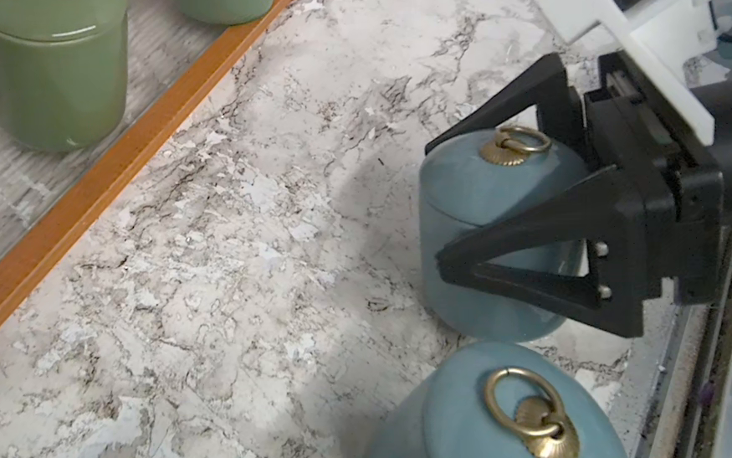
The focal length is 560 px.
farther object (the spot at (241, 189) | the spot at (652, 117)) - the spot at (241, 189)
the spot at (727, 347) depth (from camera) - 399 millimeters
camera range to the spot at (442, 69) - 478 millimeters
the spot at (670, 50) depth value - 218 millimeters
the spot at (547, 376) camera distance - 227 millimeters
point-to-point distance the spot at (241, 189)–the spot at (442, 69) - 223 millimeters
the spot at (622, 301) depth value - 238 millimeters
